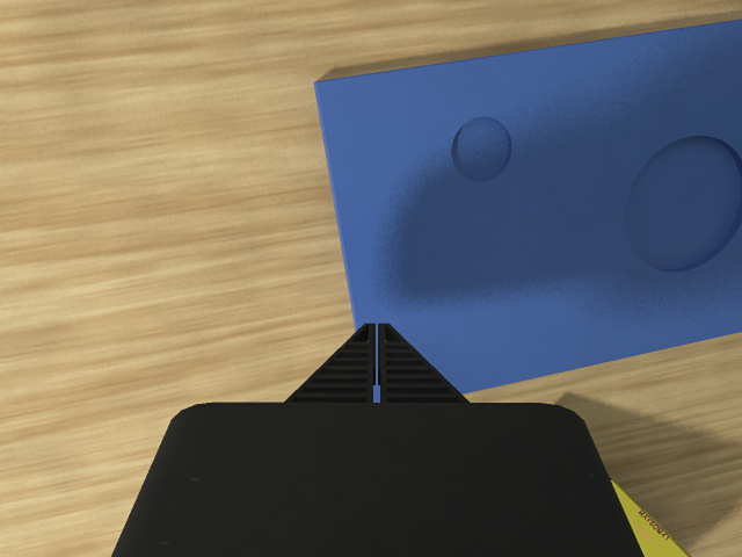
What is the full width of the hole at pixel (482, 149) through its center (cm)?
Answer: 2.3
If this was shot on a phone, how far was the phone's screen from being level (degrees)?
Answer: 19
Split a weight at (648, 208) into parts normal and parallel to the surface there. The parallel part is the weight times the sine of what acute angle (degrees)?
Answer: 0
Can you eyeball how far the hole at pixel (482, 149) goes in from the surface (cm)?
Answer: 0.3
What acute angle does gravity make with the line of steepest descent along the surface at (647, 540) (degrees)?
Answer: 59
